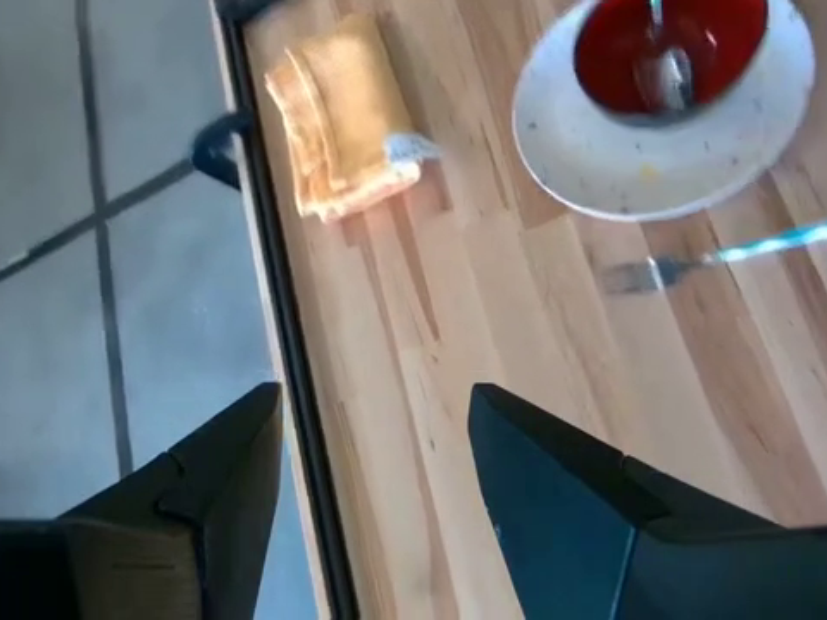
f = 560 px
<question>If one sentence says the red bowl at pixel (714, 26) is not left of centre and another says the red bowl at pixel (714, 26) is not right of centre, which sentence is wrong, the second or the first?</question>
<answer>The second.</answer>
<question>If the photo were rotated a quarter turn clockwise, would the speckled plate at pixel (629, 173) end up nearer the bottom or top?</question>
<answer>Bottom.</answer>
